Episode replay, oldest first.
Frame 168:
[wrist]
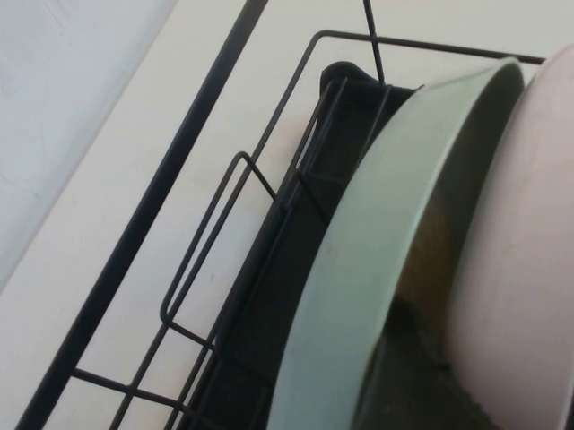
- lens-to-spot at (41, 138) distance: 402 millimeters
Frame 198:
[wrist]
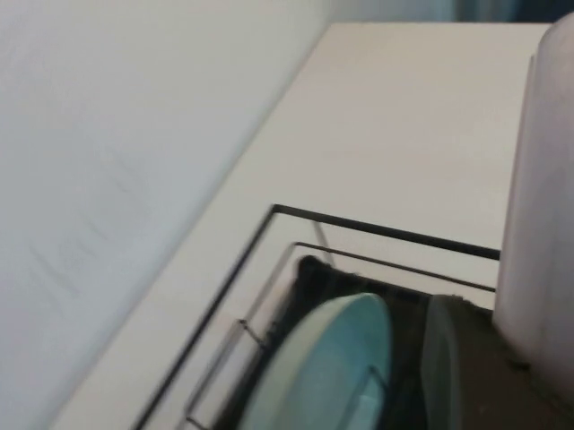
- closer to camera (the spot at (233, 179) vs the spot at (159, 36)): the spot at (159, 36)
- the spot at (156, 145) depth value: 583 millimeters
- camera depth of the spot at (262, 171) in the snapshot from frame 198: 687 millimeters
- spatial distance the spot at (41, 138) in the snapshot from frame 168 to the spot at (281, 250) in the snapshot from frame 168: 212 millimeters
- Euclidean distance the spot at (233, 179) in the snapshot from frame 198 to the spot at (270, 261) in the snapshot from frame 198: 149 millimeters
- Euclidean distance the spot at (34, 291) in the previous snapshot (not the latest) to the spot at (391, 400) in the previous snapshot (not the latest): 364 millimeters
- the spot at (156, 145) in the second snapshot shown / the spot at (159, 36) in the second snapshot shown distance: 110 millimeters
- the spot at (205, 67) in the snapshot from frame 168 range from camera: 426 millimeters
